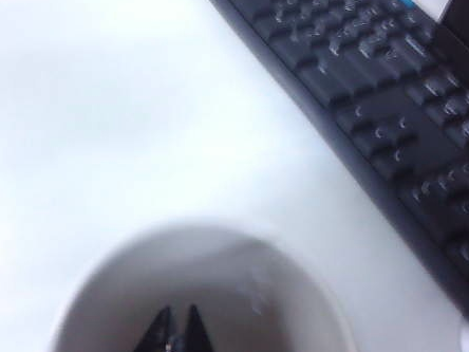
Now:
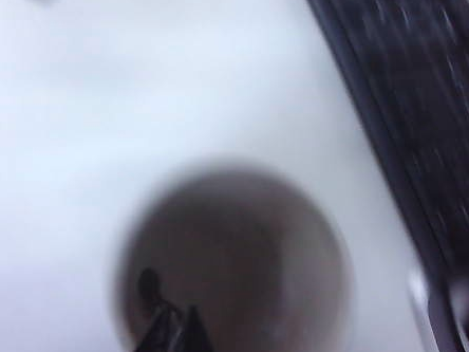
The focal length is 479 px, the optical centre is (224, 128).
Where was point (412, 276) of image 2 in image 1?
[463, 337]
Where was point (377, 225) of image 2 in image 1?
[398, 281]
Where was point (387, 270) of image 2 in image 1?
[423, 334]
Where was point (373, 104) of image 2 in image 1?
[351, 145]
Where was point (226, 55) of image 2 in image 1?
[187, 137]
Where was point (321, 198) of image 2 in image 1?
[321, 263]
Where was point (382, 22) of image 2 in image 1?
[342, 64]
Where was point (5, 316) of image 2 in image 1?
out of view
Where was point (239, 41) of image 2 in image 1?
[199, 121]
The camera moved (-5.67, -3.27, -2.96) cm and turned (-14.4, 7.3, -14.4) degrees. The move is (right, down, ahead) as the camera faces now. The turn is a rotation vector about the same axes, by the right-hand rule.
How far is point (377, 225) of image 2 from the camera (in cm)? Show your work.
Match in image 1: (398, 281)
Lens distortion: small
Without the rotation = (398, 281) rotated by (14.4, -7.3, 14.4) degrees = (300, 181)
Disparity in x = 300 - 377 = -77 px
Pixels from centre = 300 - 224 = 76 px
Depth = (focal length * move right - pixels from centre * move ahead) / disparity = (479 * (-5.67) - 76 * (-2.96)) / (-77) = (-2715.93 - (-224.96)) / (-77) = -2490.97 / (-77) = 32.4 cm
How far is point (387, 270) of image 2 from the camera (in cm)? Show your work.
Match in image 1: (423, 334)
Lens distortion: small
Without the rotation = (423, 334) rotated by (14.4, -7.3, 14.4) degrees = (306, 229)
Disparity in x = 306 - 387 = -81 px
Pixels from centre = 306 - 224 = 82 px
Depth = (focal length * move right - pixels from centre * move ahead) / disparity = (479 * (-5.67) - 82 * (-2.96)) / (-81) = (-2715.93 - (-242.72)) / (-81) = -2473.21 / (-81) = 30.5 cm
